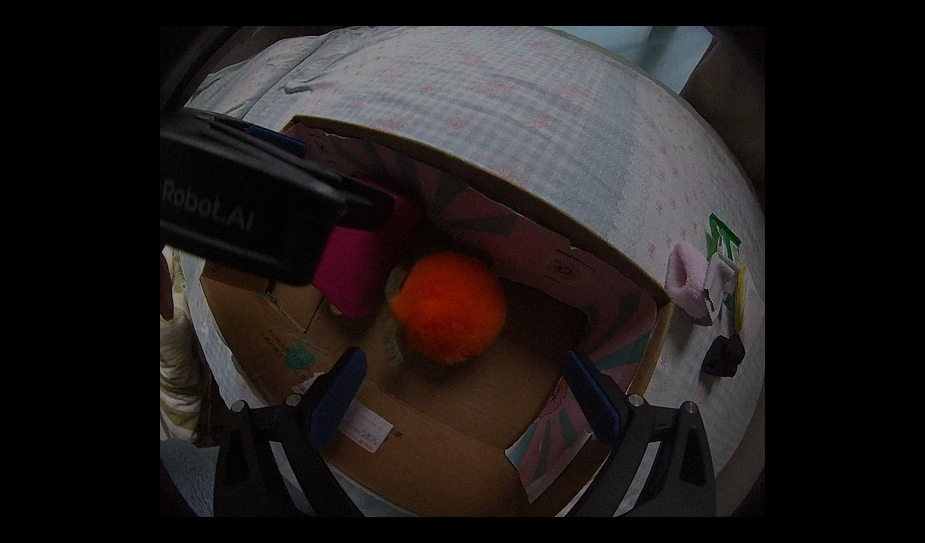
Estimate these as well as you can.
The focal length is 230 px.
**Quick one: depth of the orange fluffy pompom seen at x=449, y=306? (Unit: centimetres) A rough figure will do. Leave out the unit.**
13

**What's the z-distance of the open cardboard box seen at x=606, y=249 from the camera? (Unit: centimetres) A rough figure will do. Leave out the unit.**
9

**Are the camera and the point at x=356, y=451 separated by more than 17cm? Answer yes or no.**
No

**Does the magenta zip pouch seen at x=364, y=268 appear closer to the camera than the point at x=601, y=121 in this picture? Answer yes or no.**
Yes

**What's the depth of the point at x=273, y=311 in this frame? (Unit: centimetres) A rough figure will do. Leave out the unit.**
17

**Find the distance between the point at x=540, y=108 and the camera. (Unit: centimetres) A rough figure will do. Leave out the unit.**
22

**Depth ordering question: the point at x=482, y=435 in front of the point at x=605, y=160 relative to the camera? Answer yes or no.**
Yes

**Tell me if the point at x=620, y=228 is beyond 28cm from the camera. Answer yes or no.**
No

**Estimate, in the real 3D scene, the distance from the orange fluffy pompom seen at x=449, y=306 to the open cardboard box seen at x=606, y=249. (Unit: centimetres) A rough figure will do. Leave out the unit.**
9

